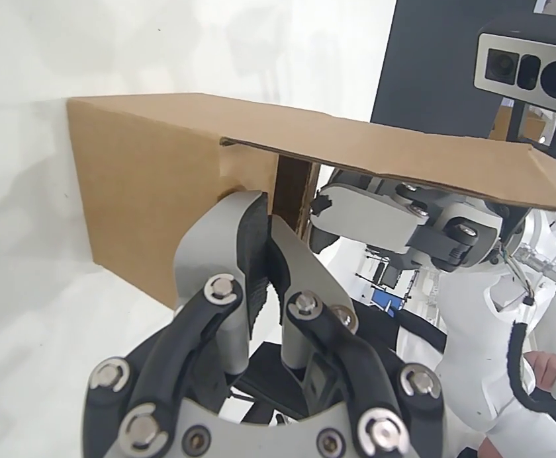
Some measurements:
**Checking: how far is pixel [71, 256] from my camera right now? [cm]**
14.4 centimetres

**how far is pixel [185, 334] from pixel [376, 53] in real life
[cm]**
49.6 centimetres

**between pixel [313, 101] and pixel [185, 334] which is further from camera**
pixel [313, 101]

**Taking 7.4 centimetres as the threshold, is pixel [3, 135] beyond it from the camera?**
yes

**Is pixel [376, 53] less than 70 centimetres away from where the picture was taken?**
yes

